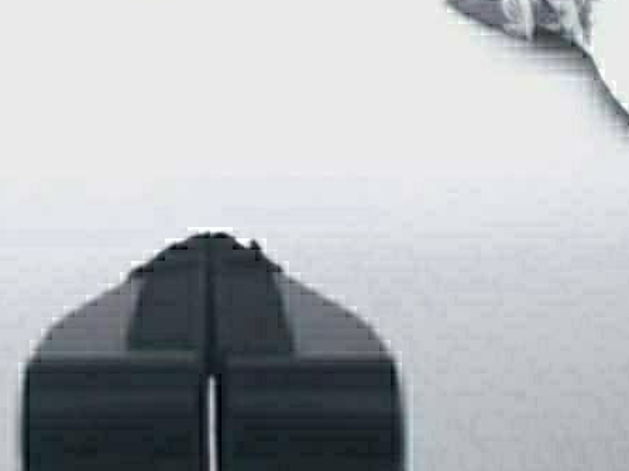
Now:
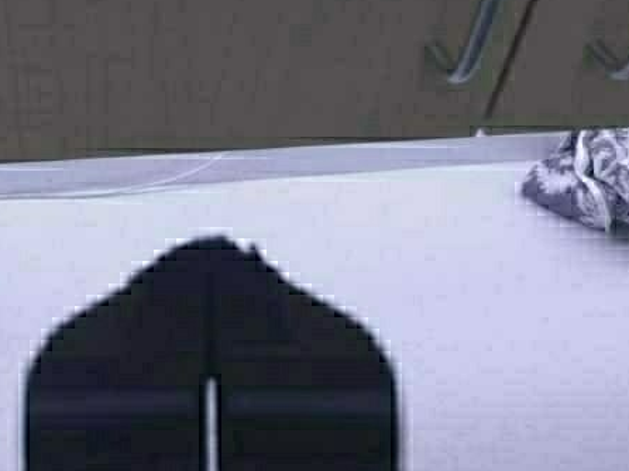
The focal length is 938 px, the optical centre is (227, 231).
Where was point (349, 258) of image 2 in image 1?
[268, 56]
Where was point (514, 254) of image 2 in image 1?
[436, 59]
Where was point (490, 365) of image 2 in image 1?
[411, 159]
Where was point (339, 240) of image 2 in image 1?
[258, 38]
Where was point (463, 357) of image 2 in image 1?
[384, 150]
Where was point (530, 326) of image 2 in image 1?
[452, 124]
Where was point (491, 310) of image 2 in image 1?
[413, 109]
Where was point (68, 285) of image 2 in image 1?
out of view
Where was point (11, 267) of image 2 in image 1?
out of view
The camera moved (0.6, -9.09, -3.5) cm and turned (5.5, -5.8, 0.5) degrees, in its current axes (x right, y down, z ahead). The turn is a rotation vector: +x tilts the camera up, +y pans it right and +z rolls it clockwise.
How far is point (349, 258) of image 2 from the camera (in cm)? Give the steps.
Same point in image 1: (268, 56)
Lens distortion: small
Without the rotation = (268, 56) rotated by (-5.5, 5.8, -0.5) degrees = (362, 146)
Shift in y = 146 - 258 = -112 px
Pixels from centre = 146 - 231 = -85 px
Depth = (focal length · move down - pixels from centre · move ahead) / shift = (938 · (-9.09) - (-85) · (-3.5)) / (-112) = (-8526.42 - 297.5) / (-112) = -8823.92 / (-112) = 78.8 cm
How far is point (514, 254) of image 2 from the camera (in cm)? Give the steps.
Same point in image 1: (436, 59)
Lens distortion: small
Without the rotation = (436, 59) rotated by (-5.5, 5.8, -0.5) degrees = (534, 145)
Shift in y = 145 - 254 = -109 px
Pixels from centre = 145 - 231 = -86 px
Depth = (focal length · move down - pixels from centre · move ahead) / shift = (938 · (-9.09) - (-86) · (-3.5)) / (-109) = (-8526.42 - 301) / (-109) = -8827.42 / (-109) = 81.0 cm
